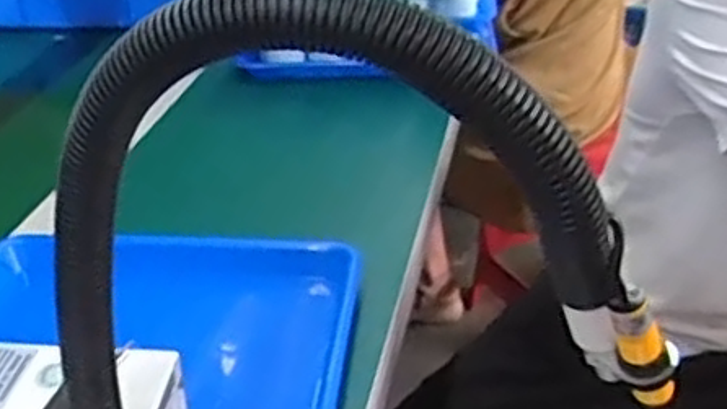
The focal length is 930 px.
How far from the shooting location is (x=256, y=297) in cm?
79.9

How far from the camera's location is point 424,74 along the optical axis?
33.9cm

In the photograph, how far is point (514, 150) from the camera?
0.357 m

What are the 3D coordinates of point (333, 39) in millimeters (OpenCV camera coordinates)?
(-11, -60, 337)

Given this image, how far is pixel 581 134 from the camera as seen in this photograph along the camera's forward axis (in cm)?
163.1

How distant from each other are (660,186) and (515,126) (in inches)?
23.95

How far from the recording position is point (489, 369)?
93.8cm

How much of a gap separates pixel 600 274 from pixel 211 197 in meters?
0.624

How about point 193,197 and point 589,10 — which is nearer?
point 193,197

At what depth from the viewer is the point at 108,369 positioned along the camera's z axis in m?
0.463

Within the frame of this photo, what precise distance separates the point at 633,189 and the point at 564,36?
627mm

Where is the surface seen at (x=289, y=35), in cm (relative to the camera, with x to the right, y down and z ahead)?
(-2.7, -6.2, 34.0)

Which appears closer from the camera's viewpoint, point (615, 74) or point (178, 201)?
point (178, 201)

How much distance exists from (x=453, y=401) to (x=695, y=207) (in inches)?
11.23

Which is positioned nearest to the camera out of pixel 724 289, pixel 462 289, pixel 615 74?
pixel 724 289

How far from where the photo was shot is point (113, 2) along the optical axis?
4.639ft

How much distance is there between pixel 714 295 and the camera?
35.30 inches

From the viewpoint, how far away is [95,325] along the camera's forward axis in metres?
0.453

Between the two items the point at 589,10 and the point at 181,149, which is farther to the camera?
the point at 589,10

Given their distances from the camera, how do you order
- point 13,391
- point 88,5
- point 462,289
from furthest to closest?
point 462,289
point 88,5
point 13,391

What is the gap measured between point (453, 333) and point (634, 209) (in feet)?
3.305

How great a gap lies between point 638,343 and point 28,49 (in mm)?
1294

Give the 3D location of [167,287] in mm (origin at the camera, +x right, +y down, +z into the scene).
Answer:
(-168, 71, 788)
